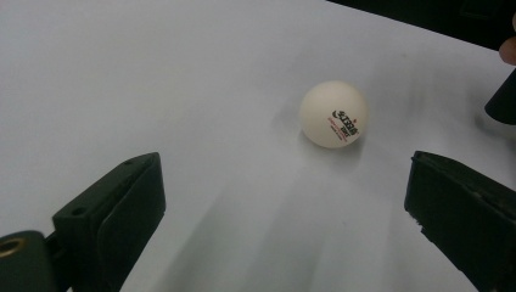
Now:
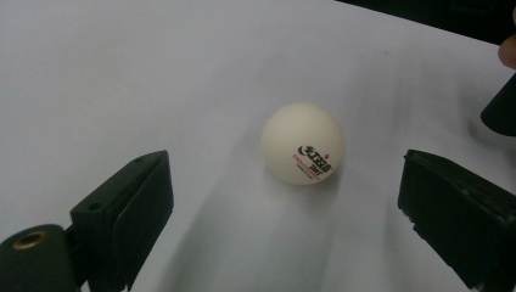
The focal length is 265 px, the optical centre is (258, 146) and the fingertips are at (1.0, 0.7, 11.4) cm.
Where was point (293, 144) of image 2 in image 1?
[328, 109]
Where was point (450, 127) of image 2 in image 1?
[459, 119]
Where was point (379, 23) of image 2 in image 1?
[397, 31]
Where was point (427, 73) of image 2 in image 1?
[440, 73]
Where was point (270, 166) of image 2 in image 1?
[306, 130]
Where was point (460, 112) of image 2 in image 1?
[468, 107]
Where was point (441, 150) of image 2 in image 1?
[449, 136]
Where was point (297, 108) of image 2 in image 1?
[331, 84]
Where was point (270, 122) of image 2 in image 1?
[308, 95]
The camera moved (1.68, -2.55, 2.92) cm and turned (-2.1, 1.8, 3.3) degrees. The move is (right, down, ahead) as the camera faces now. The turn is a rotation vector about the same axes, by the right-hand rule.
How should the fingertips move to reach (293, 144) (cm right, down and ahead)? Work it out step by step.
Match in image 1: (328, 109)
Lens distortion: small
Without the rotation = (328, 109) rotated by (2.1, -1.8, -3.3) degrees = (317, 96)
Shift in y = 96 − 144 = -48 px
Pixels from centre = 96 − 146 = -50 px
Depth = (focal length × move down − pixels from centre × move ahead) / shift = (265 × (-2.55) − (-50) × 2.92) / (-48) = (-675.75 − (-146)) / (-48) = -529.75 / (-48) = 11.0 cm
Right of the camera = (x − centre x) × depth / focal length = (293 − 258) × 11.0 / 265 = 1.5 cm
Down from the camera = (y − centre y) × depth / focal length = (144 − 146) × 11.0 / 265 = -0.1 cm
Offset = (right, down, depth) − fingertips = (1.5, -0.1, 11.0) − (1.0, 0.7, 11.4) = (0.5, -0.8, -0.4) cm
Between the fingers? yes
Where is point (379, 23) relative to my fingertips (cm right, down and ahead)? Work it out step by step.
Match in image 1: (397, 31)
Lens distortion: small
Without the rotation = (397, 31) rotated by (2.1, -1.8, -3.3) degrees = (382, 14)
Shift in y = 14 − 23 = -9 px, too small to triangulate
Depth ≈ 26.9 cm
Right of the camera ≈ 12.4 cm
Down from the camera ≈ -12.6 cm
Offset = (right, down, depth) − fingertips = (12.4, -12.6, 26.9) − (1.0, 0.7, 11.4) = (11.4, -13.3, 15.5) cm
Between the fingers? no
